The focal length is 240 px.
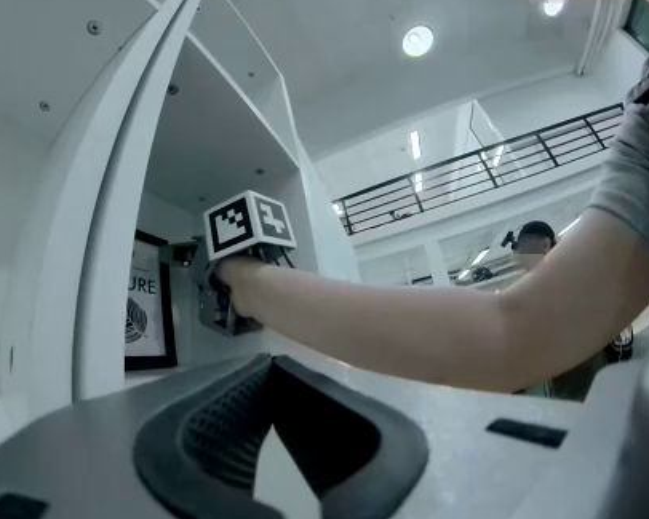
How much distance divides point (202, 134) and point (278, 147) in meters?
0.109

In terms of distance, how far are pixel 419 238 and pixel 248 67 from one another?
12.780 feet

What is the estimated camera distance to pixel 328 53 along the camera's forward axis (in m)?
2.991

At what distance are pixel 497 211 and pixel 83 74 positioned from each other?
4628 millimetres

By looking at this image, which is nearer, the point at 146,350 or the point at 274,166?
the point at 146,350

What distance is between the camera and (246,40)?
1.164 feet

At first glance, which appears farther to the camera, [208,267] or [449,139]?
[449,139]

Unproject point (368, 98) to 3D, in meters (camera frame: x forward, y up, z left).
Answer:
(3.924, 2.910, -0.907)

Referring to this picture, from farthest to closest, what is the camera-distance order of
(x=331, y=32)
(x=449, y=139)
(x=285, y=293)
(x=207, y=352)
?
(x=449, y=139), (x=331, y=32), (x=207, y=352), (x=285, y=293)

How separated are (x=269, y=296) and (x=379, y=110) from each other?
507.2 cm

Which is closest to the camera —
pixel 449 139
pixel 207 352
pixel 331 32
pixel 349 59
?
pixel 207 352

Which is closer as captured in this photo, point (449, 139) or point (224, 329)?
point (224, 329)

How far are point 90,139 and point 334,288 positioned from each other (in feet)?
0.687

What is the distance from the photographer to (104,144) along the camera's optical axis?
76 millimetres

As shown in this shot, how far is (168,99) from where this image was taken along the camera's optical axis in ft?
0.637

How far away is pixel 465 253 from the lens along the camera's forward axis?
412.1 cm

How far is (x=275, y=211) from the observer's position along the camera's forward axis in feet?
0.878

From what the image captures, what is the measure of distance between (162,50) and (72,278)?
175 mm

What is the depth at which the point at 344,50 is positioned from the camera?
2.967m

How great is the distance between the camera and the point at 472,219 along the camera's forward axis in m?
3.685

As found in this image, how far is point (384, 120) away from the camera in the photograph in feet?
14.717

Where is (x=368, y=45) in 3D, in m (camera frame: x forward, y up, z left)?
(2.926, 3.199, -0.820)

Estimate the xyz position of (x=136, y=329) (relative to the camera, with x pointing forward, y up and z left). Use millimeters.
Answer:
(254, -100, 242)
